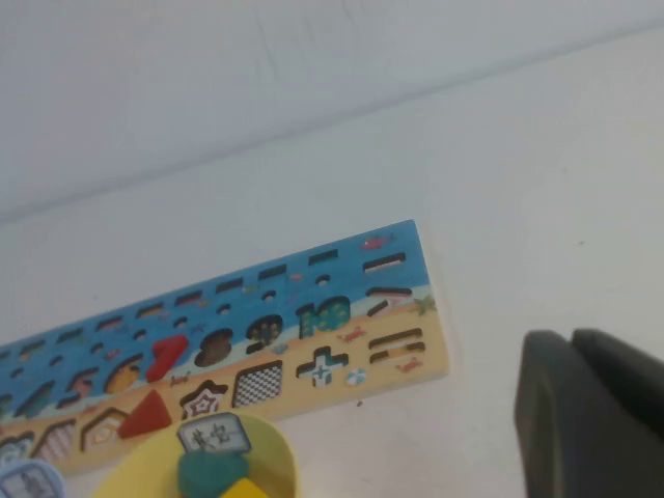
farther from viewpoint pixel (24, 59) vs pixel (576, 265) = pixel (24, 59)
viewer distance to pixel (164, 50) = 27.1 inches
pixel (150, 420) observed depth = 16.6 inches
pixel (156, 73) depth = 27.7 inches
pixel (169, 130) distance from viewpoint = 29.3 inches
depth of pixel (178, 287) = 21.9 inches
